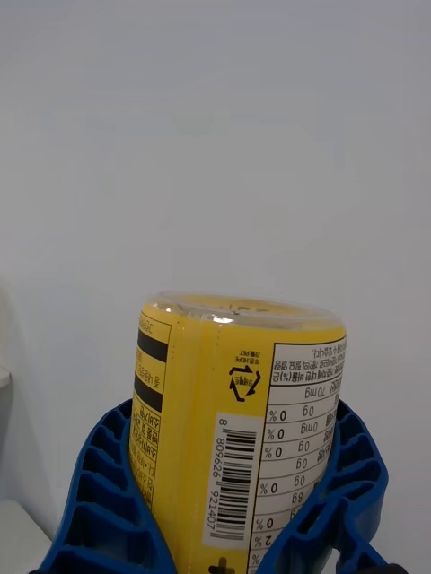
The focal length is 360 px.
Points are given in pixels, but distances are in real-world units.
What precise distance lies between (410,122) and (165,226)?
0.242 m

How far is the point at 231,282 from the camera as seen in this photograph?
0.343 meters

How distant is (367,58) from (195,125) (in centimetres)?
16.5

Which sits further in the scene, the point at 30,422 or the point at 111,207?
the point at 30,422

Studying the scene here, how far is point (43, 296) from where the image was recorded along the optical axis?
0.532 metres

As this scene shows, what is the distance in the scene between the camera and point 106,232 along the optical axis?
0.440m

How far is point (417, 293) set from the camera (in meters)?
0.248

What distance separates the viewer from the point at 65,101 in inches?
18.32

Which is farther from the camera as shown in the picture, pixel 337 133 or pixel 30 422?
pixel 30 422

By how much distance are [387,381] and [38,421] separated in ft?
1.777

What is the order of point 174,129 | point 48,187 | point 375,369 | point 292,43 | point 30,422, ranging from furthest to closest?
point 30,422, point 48,187, point 174,129, point 292,43, point 375,369

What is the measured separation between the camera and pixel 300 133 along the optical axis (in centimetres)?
29.3

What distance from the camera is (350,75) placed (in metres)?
0.270

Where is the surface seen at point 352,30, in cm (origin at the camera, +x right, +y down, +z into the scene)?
(10.9, -20.2, 27.1)

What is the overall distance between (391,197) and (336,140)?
0.208 ft

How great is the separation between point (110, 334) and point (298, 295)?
0.854 ft

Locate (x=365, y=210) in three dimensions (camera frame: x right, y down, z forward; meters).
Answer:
(0.115, -0.060, 0.264)

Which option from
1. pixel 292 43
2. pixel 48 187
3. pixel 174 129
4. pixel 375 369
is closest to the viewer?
pixel 375 369

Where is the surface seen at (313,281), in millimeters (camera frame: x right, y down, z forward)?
(84, -7, 291)

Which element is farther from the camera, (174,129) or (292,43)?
(174,129)

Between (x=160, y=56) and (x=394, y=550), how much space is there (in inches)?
19.96

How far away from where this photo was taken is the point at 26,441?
598 mm

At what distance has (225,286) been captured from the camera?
347 millimetres
